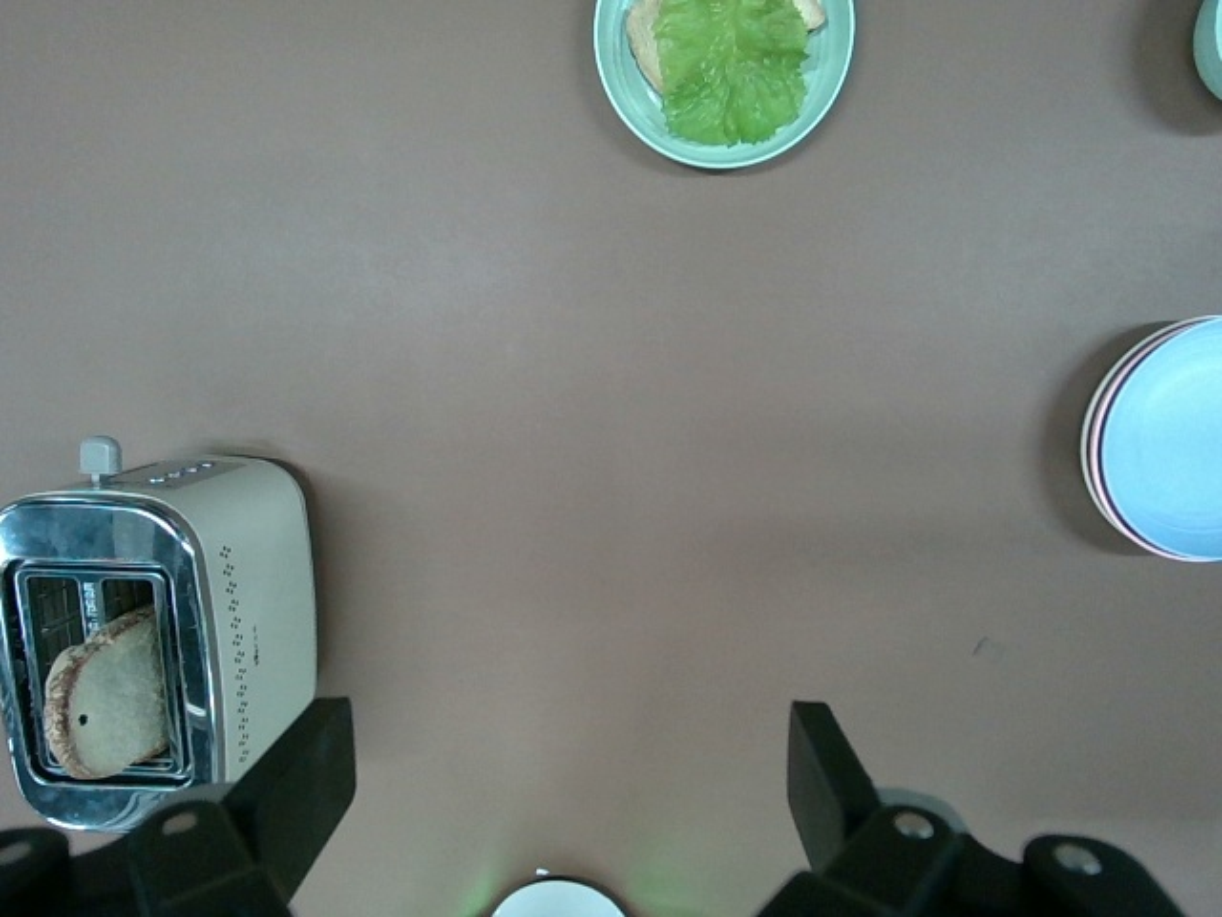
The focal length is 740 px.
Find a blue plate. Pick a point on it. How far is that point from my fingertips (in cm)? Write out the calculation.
Where the fingertips would meet: at (570, 746), depth ≈ 16.4 cm
Blue plate: at (1169, 442), depth ≈ 60.6 cm
Ahead = object depth - fingertip depth = 60.6 - 16.4 = 44.2 cm
Right of the fingertips ≈ 46.7 cm
Down from the fingertips ≈ -8.3 cm
Straight-line distance = sqrt(ahead^2 + right^2 + down^2) = sqrt(44.2^2 + 46.7^2 + (-8.3)^2) = 64.8 cm
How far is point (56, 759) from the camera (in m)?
0.47
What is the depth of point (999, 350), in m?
0.62
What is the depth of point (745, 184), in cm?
60.1
